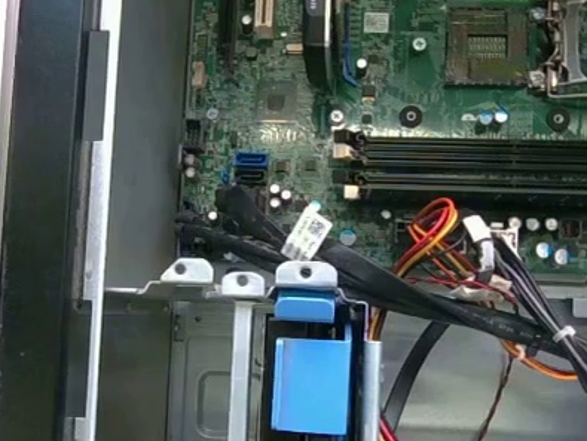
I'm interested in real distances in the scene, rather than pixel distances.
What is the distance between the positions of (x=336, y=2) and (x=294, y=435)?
0.589 ft

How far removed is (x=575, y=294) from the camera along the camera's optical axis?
303 mm

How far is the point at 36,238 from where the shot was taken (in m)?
0.156

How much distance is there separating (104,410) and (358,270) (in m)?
0.111

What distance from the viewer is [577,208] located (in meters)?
0.298

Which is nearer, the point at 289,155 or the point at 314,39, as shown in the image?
the point at 314,39

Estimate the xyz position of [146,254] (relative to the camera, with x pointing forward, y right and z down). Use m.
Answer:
(0.246, -0.061, 0.015)

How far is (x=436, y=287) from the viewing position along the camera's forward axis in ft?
0.829

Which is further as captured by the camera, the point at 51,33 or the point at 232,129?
the point at 232,129

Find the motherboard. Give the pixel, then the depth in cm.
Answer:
(439, 63), 31.8 cm

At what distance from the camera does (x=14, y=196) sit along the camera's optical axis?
0.158 meters

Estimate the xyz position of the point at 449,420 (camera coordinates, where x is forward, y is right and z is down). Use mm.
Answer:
(306, 83, 107)

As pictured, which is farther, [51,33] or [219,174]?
[219,174]

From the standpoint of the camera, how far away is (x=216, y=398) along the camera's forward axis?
0.313m

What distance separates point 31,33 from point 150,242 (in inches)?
4.26

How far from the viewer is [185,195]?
31.5cm

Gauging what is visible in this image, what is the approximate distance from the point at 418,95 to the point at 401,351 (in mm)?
135

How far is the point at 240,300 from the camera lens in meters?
0.169
